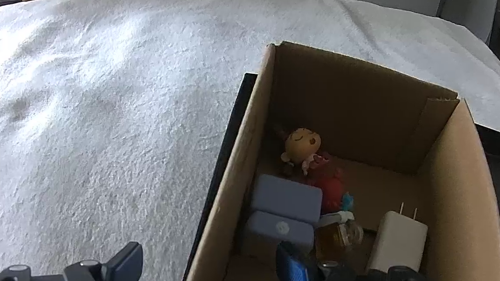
Which way do you tap the white plug-in charger, right or left in this view, to close the gap between it and the blue-grey block @ x=275, y=196?
Answer: Left.
Which side of the blue-grey block @ x=275, y=196 is the white plug-in charger not on, left or right?
Answer: Left.
Suppose the image is a map with north at the bottom. Is the blue-grey block @ x=275, y=196 north of the white plug-in charger?
Answer: No.
Treating the image as a 2D array with row 0 at the bottom, is the blue-grey block @ x=275, y=196 in a higher-numbered row than the white plug-in charger?
Answer: Yes.
